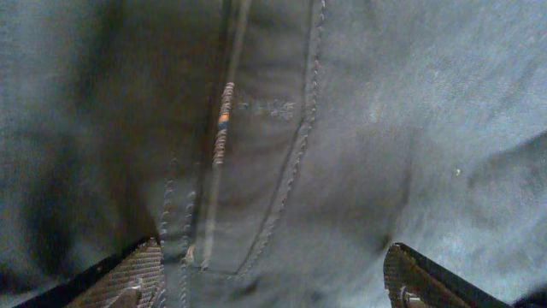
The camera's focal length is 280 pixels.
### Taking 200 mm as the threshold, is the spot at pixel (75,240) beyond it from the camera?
No

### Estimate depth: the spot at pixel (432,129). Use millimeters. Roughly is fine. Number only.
104

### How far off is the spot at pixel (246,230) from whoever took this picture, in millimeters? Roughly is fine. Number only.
98

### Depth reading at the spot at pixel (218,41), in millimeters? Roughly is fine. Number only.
78

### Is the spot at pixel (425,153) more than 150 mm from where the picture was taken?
No

